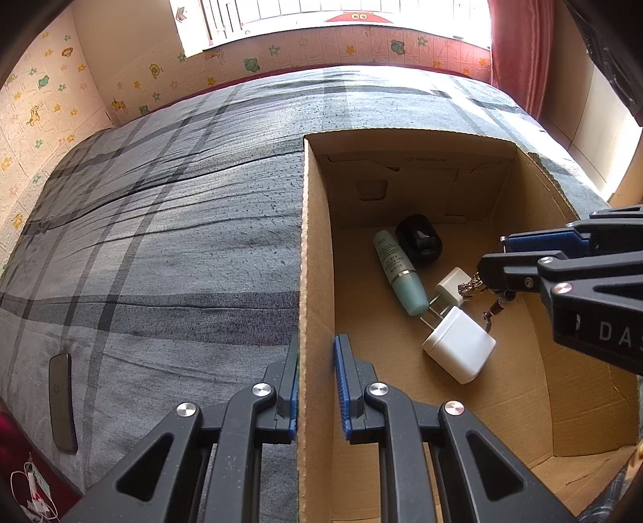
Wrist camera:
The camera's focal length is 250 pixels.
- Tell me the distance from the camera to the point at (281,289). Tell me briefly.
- Looks like 9.2 in.
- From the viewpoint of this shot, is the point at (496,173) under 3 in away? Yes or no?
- no
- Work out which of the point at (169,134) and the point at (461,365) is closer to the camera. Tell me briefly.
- I'd say the point at (461,365).
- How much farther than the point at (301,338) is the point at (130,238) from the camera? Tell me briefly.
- About 8.6 in.
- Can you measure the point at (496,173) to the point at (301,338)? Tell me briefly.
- Approximately 10.0 in.
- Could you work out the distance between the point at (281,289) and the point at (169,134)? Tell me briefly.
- Just about 24.2 in.
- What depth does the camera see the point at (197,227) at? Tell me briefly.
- Roughly 11.8 in from the viewpoint.
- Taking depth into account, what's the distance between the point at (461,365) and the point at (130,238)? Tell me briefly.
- It comes to 17.9 in.
